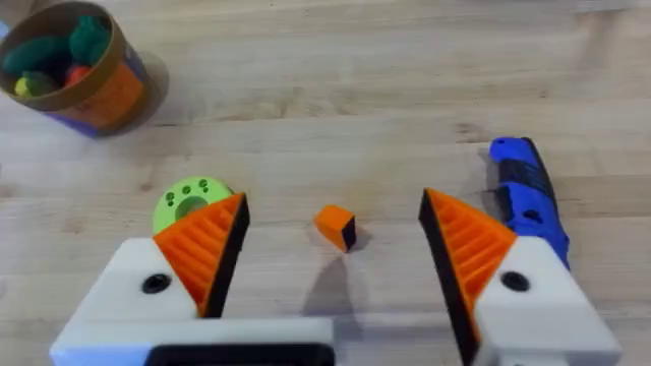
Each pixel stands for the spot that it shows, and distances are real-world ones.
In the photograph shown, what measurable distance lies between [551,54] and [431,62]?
0.475ft

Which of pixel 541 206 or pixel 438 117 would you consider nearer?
pixel 541 206

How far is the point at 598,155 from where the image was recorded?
400 mm

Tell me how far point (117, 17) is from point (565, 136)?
62.6 centimetres

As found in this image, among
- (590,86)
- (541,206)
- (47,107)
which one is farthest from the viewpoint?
(590,86)

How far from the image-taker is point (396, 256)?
0.378m

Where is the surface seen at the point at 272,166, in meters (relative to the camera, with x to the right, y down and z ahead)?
(-0.067, -0.013, 0.432)

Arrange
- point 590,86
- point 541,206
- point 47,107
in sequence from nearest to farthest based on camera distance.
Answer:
point 541,206 → point 47,107 → point 590,86

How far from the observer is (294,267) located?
0.384 m

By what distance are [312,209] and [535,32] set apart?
361 mm

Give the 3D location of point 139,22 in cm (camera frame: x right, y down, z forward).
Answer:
(-27.9, -22.7, 54.5)

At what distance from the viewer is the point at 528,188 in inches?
13.98

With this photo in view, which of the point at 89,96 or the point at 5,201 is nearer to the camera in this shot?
the point at 89,96

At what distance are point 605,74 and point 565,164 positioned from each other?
0.134m

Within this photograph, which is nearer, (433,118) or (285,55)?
(433,118)

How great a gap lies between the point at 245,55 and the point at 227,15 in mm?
83

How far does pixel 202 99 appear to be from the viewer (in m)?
0.480

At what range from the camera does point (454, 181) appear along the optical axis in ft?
1.325

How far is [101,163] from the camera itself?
45.6cm

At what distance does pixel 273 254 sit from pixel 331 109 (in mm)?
187

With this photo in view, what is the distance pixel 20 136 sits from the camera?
0.483 meters

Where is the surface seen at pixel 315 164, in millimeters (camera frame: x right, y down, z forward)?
(-16, -15, 428)

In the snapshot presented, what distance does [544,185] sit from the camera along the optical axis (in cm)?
35.6
